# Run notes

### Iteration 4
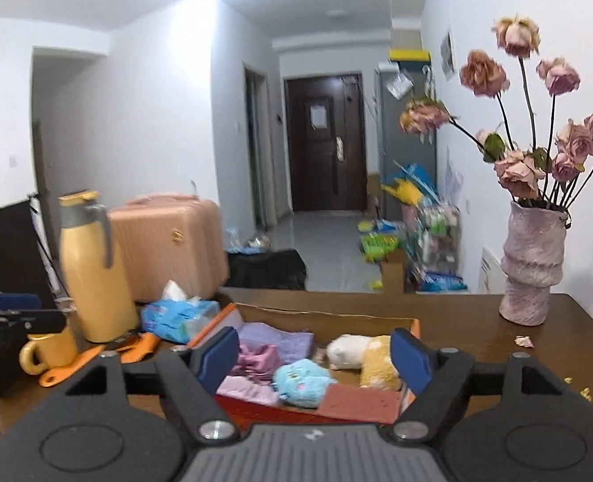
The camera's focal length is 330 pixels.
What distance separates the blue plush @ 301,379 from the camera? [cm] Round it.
about 43 centimetres

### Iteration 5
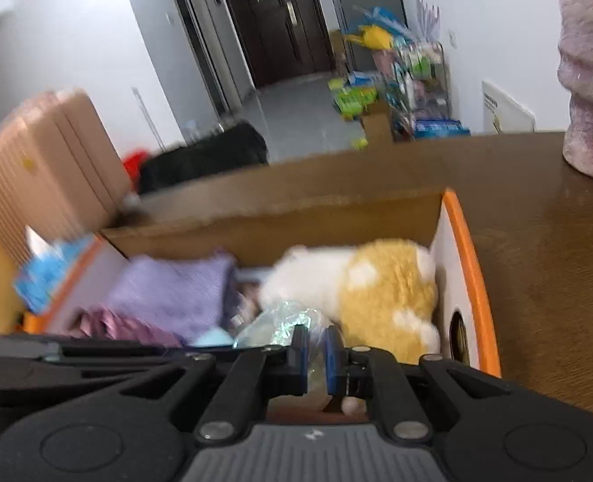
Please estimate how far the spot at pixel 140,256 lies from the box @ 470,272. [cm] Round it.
about 29 centimetres
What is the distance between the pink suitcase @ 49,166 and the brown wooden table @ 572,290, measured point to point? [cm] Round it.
about 59 centimetres
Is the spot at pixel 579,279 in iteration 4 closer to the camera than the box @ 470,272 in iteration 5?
no
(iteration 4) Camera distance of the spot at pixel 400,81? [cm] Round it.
about 270 centimetres
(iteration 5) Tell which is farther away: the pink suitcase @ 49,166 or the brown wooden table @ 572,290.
the pink suitcase
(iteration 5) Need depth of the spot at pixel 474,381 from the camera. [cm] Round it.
about 7 centimetres
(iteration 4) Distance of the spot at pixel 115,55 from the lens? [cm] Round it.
about 279 centimetres
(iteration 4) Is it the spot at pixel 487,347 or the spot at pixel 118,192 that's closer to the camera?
the spot at pixel 487,347
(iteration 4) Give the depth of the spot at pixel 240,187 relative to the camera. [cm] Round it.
about 346 centimetres
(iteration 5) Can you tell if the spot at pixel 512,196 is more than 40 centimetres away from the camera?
no
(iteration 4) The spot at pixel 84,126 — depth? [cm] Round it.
about 309 centimetres
